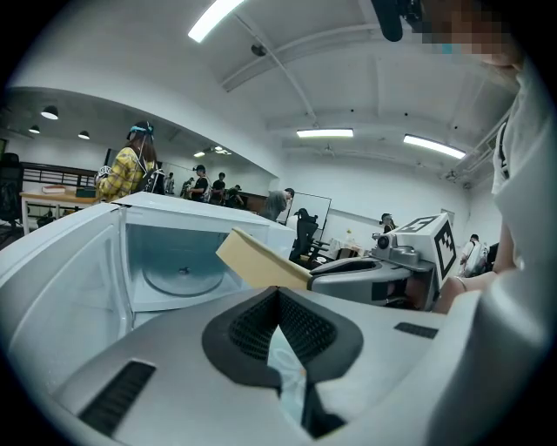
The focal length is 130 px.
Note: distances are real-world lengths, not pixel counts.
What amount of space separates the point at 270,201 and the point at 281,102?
7.942ft

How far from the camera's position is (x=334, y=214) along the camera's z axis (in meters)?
3.458

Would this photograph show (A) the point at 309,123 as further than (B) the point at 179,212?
Yes

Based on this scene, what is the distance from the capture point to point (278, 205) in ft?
7.762

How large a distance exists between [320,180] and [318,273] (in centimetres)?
398.2

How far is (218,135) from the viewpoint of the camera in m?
2.424

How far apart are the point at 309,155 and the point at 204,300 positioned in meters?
4.508

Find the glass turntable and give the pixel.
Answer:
(183, 275)

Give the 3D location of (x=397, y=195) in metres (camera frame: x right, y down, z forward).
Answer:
(2.991, -0.688, 2.601)

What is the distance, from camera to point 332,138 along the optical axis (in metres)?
3.047

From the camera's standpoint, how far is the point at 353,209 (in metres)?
3.191

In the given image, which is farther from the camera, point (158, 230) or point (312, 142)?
point (312, 142)

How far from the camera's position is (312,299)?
80 mm

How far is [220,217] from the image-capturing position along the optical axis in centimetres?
27.4

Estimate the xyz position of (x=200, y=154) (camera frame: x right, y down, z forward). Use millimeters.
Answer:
(-3250, -2880, 4713)

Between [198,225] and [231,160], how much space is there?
5790 millimetres

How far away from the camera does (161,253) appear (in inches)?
15.04

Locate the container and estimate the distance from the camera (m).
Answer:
(262, 262), 0.147 m

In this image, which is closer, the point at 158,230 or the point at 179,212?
the point at 179,212
